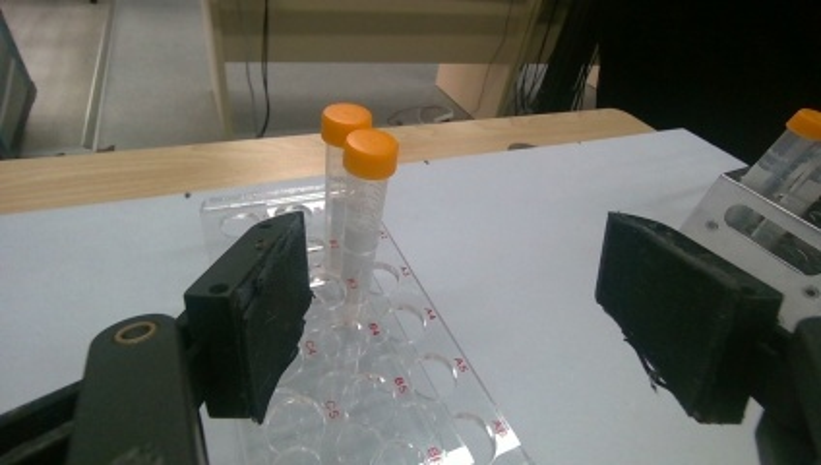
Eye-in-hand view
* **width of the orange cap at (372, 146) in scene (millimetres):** 20
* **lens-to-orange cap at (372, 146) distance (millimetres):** 157
